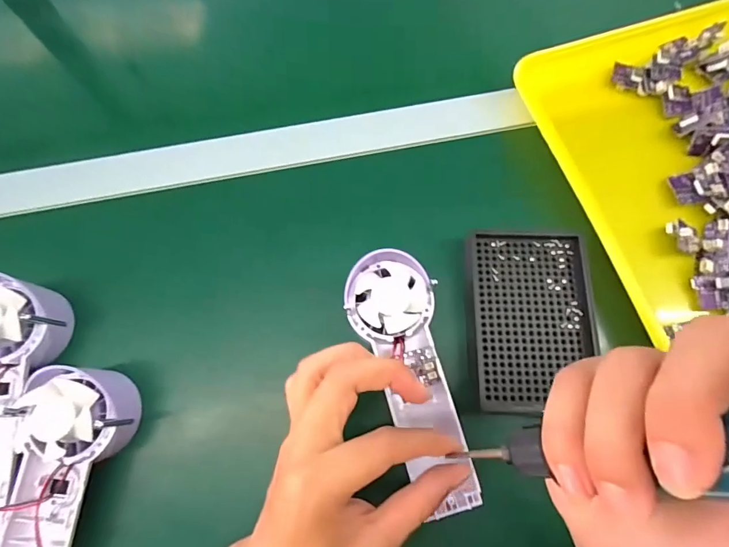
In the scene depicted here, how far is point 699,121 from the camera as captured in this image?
34.2 centimetres

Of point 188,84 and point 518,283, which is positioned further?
point 188,84

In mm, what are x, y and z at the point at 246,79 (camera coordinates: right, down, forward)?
(-283, -463, 975)

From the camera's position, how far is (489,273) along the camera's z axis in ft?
1.049

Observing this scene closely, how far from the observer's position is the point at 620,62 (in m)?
0.381

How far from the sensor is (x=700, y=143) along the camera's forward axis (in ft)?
1.150

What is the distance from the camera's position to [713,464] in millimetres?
112

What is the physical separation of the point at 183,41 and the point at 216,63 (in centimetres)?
8.0

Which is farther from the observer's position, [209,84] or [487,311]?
[209,84]

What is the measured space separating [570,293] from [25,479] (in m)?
0.396

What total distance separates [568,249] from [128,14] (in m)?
0.878

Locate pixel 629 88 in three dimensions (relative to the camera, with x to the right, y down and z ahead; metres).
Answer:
(0.241, -0.168, 0.372)

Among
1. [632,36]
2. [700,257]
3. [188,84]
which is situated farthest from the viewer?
[188,84]

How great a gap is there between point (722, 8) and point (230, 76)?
0.892 m

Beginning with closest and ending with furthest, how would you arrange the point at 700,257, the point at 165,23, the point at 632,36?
1. the point at 700,257
2. the point at 632,36
3. the point at 165,23

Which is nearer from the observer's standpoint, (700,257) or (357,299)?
(357,299)

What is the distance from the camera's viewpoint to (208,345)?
40.9cm

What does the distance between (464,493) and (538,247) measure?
0.190 meters

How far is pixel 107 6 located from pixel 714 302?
976 mm

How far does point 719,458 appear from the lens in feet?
0.366

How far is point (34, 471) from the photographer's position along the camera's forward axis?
10.23 inches

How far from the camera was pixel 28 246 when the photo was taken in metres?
0.372

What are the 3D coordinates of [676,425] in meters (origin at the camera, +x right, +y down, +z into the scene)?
(0.089, 0.043, 0.116)
